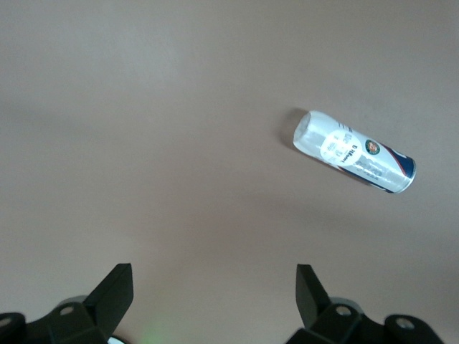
Q1. How far does the can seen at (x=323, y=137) sit to either side of the jaws? I need it in cm.
A1. 16.1 centimeters to the right

Q2. What's the z-distance of the can from the camera? I need it in cm.
A2. 46.1 centimeters

Q3. Looking through the gripper camera, what's the vertical distance between the gripper's aim line and the can? I need it in cm.
A3. 9.8 centimeters up

